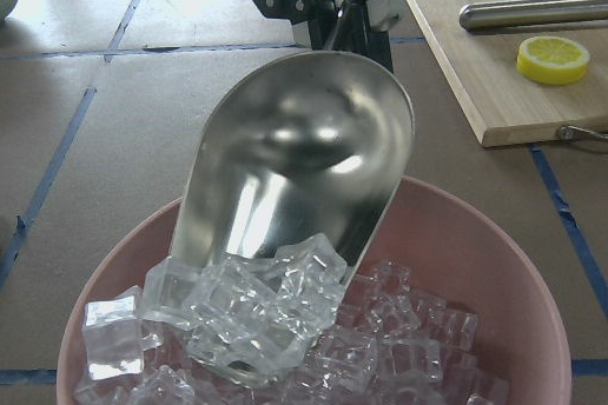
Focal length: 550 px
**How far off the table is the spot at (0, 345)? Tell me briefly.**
Its height is 0.0 in.

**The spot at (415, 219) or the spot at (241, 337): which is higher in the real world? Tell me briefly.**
The spot at (241, 337) is higher.

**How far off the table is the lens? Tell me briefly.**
The camera is at 11.0 in.

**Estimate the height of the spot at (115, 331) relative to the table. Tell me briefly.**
Its height is 3.9 in.

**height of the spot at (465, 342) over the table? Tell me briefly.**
It's 2.2 in up.

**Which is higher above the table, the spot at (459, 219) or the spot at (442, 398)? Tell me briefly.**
The spot at (459, 219) is higher.

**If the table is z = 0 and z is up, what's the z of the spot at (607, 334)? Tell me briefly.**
It's 0.0 in up.

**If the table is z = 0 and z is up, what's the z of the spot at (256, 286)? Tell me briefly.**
It's 4.6 in up.

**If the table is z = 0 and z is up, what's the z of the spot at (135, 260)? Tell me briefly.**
It's 3.4 in up.

